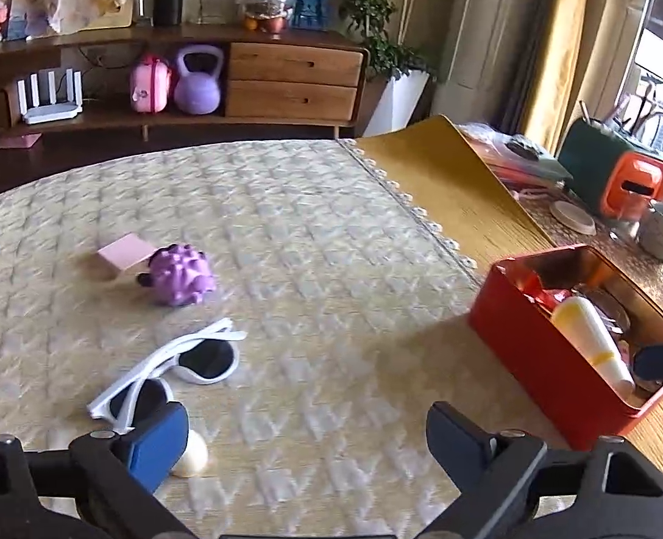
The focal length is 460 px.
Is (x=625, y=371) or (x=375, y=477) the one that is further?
(x=625, y=371)

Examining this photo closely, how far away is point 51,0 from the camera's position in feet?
4.18

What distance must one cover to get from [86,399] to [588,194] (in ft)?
2.48

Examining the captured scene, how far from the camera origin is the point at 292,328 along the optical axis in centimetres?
36.3

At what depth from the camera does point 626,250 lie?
62.7cm

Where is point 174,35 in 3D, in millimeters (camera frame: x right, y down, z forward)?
(-560, -867, 1447)

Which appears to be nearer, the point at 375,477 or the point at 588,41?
the point at 375,477

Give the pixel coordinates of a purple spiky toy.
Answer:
[182,276]

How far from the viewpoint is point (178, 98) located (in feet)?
5.10

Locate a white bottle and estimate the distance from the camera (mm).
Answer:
(590, 339), 341 mm

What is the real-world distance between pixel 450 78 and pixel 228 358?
1.81m

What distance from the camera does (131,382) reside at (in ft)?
0.89

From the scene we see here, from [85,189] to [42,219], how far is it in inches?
2.76

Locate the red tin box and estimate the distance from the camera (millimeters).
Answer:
(545, 357), 329 millimeters

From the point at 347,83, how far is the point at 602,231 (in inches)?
49.48

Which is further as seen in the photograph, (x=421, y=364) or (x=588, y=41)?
(x=588, y=41)

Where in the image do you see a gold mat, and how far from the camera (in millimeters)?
[441,180], 654 millimeters

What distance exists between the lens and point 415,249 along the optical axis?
0.49 meters

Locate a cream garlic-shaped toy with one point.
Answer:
(191, 456)

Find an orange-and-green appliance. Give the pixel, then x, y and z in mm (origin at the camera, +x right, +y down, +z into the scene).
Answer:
(618, 177), at (466, -155, 626)

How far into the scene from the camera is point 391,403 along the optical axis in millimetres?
319

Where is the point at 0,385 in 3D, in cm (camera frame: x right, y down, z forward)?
(-24.1, 8.1, 26.0)

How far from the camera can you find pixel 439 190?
62.7 centimetres
